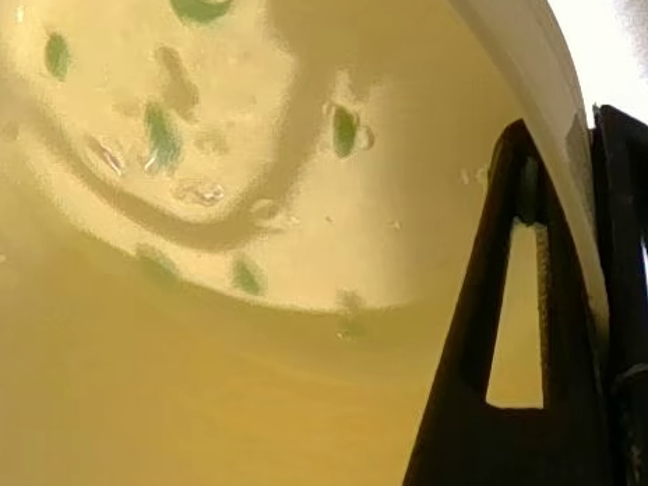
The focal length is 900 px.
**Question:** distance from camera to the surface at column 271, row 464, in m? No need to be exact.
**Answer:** 0.19 metres

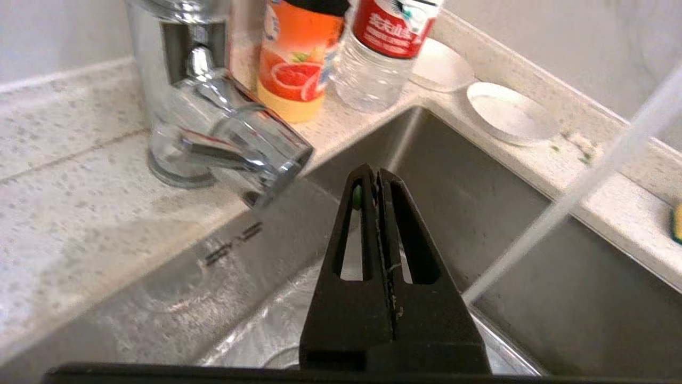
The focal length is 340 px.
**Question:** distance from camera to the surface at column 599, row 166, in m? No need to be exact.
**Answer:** 0.39 metres

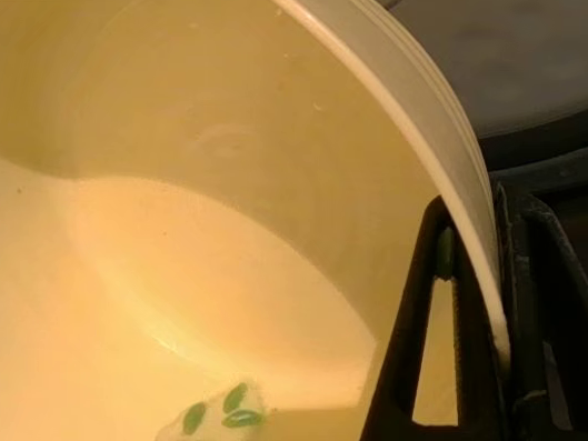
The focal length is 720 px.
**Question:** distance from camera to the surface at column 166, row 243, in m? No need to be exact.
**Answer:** 0.20 metres

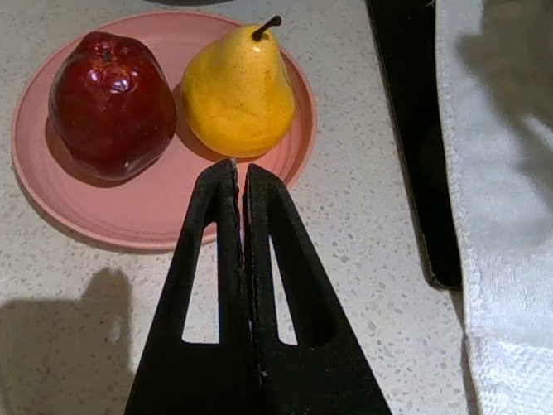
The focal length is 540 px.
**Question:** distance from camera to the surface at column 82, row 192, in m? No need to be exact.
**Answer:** 0.34 metres

